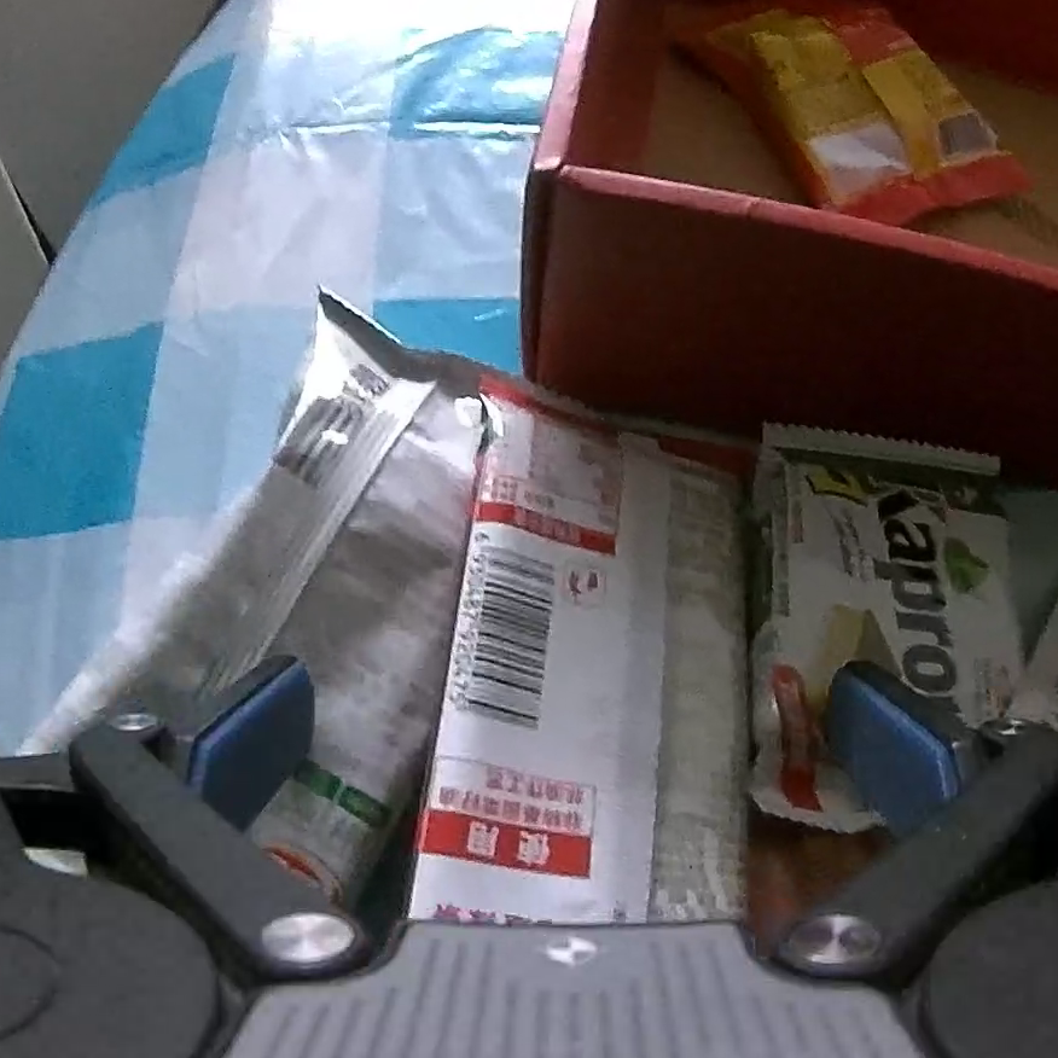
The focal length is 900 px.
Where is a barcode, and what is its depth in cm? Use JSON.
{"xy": [507, 634], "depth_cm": 15.0}
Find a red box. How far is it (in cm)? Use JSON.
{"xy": [922, 333], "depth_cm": 15.6}
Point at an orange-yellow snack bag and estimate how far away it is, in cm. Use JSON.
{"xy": [852, 98], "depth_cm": 23.4}
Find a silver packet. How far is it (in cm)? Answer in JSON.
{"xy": [335, 519], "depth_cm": 15.5}
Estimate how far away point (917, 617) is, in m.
0.166
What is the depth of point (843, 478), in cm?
17.8
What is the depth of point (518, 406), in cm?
17.2
